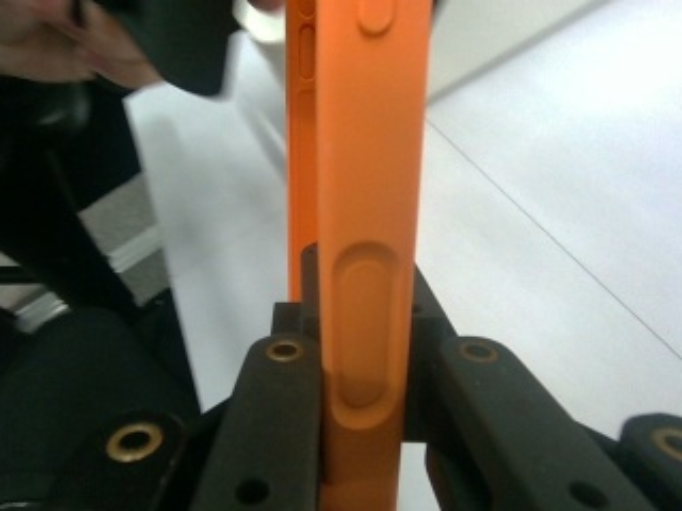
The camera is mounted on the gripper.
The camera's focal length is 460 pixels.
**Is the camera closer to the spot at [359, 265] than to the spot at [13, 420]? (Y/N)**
Y.

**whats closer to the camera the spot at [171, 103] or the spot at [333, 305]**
spot at [333, 305]

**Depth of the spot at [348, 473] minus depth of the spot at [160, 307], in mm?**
-324

